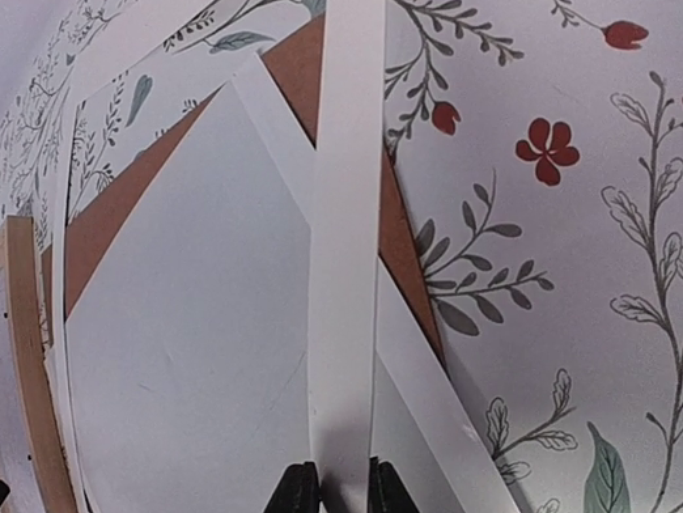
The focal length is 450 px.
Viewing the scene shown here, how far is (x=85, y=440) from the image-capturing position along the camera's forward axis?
254mm

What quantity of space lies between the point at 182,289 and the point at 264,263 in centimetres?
5.1

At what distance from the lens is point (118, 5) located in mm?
250

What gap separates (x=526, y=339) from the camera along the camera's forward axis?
0.11 meters

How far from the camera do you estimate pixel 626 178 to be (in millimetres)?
93

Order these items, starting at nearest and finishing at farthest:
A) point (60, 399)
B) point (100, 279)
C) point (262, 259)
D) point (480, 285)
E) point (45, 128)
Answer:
point (480, 285), point (262, 259), point (100, 279), point (60, 399), point (45, 128)

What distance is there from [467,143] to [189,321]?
0.432 feet

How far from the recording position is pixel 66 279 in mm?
267

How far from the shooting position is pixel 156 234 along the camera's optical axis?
0.20m

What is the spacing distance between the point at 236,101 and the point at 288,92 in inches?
1.08

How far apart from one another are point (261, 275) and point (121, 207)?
11.4 cm

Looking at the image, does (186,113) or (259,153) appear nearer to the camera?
(259,153)

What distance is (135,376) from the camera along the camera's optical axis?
208 millimetres

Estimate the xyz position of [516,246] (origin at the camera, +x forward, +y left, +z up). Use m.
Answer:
(0.109, -0.045, 0.002)

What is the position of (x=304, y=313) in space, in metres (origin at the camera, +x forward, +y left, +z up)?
(0.145, 0.012, -0.019)

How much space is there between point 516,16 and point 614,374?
9.9cm

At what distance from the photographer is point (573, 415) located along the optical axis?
9.8 centimetres

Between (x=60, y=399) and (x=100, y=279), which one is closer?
(x=100, y=279)

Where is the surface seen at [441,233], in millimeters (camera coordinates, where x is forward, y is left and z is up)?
(121, -27, 6)

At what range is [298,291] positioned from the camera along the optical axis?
146 millimetres

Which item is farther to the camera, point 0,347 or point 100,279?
point 0,347

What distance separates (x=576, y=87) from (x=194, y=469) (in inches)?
8.11

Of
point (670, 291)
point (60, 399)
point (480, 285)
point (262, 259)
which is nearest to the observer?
point (670, 291)
